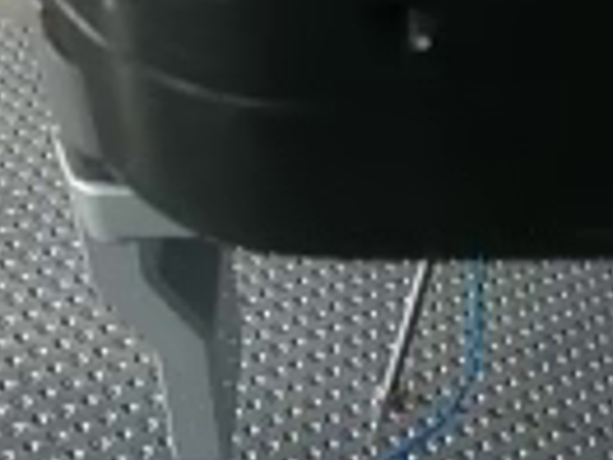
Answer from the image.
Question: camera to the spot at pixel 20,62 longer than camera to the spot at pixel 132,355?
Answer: Yep.

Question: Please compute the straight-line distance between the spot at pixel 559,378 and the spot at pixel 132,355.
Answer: Estimated: 0.239 m.

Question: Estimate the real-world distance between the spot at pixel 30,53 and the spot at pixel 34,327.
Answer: About 0.304 m apart.

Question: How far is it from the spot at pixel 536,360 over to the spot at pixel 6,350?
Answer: About 0.291 m.

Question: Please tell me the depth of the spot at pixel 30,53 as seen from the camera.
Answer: Depth: 0.972 m.

